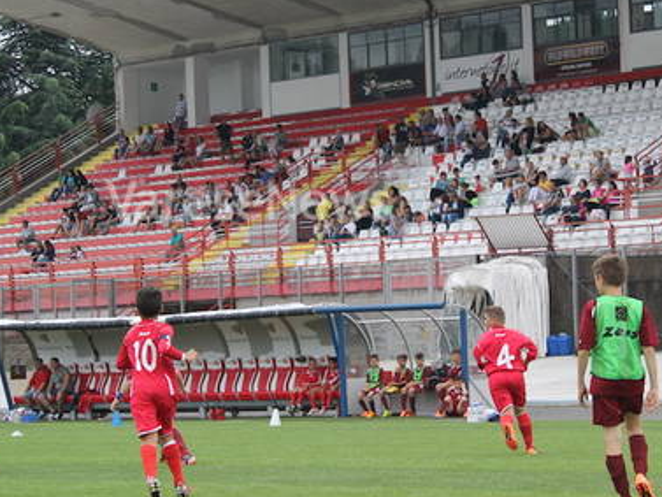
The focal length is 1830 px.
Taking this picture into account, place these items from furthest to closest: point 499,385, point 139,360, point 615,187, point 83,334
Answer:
point 615,187
point 83,334
point 499,385
point 139,360

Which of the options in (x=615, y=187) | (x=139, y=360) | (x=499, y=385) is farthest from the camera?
(x=615, y=187)

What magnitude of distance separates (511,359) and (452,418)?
9.04 m

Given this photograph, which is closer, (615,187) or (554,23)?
(615,187)

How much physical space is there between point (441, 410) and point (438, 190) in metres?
15.6

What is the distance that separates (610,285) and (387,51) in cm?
4371

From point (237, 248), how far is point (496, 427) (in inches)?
850

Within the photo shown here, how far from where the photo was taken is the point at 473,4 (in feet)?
175

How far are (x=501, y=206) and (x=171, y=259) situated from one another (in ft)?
29.3

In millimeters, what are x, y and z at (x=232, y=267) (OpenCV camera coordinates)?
(-2234, 440, 41590)

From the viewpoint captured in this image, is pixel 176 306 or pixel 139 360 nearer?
pixel 139 360

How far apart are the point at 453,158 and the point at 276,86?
11677 mm

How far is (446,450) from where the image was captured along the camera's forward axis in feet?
66.7

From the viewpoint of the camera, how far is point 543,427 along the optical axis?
24610 mm

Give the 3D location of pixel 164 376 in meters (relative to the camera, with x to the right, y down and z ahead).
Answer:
(-1.31, 1.00, 14.34)

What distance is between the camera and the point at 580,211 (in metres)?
39.7

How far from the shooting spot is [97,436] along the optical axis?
26.3 meters

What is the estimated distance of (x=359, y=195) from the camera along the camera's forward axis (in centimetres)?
4824

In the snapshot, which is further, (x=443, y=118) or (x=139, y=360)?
(x=443, y=118)

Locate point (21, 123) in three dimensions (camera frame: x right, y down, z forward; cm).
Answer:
(-1314, -530, 7735)

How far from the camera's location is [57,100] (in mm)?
77702

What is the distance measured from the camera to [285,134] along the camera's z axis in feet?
181

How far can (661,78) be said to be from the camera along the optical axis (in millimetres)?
48687
